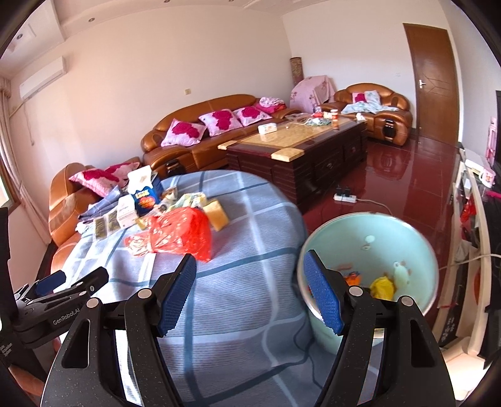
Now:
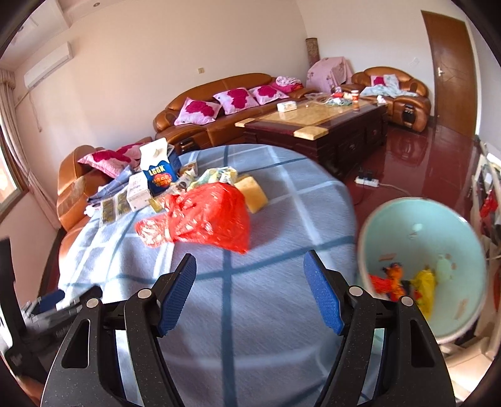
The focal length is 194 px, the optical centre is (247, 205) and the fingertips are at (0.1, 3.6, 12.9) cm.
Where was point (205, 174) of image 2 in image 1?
[181, 198]
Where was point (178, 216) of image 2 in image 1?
[158, 233]
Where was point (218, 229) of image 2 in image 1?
[186, 243]
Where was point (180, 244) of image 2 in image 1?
[159, 255]
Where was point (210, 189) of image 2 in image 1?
[182, 212]
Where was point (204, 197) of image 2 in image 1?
[177, 218]
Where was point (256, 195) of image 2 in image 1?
[219, 216]
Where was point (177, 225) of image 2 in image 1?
[157, 240]
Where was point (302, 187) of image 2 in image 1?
[258, 208]
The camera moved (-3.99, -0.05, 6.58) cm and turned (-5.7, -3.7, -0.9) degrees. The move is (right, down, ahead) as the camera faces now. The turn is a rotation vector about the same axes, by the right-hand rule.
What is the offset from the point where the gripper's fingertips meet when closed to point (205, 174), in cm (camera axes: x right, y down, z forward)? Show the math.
In image 1: (181, 198)
Lens distortion: too large to triangulate
Estimated depth ≈ 33.7 cm
Right of the camera ≈ -7.5 cm
Down from the camera ≈ -5.6 cm
From the fingertips = (right, down, depth) - fingertips = (-7.5, -5.6, 33.7) - (0.1, 3.6, 12.9) = (-7.6, -9.2, 20.8) cm
Between the fingers? no
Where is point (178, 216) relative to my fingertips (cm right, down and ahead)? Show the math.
In image 1: (158, 233)
Lens distortion: small
Without the rotation = (158, 233) rotated by (5.7, 3.7, 0.9) degrees = (173, 212)
Disparity in x = 173 - 178 = -5 px, too small to triangulate
Estimated depth ≈ 23.5 cm
Right of the camera ≈ -8.7 cm
Down from the camera ≈ 1.3 cm
From the fingertips = (right, down, depth) - fingertips = (-8.7, 1.3, 23.5) - (0.1, 3.6, 12.9) = (-8.8, -2.3, 10.6) cm
Between the fingers? no
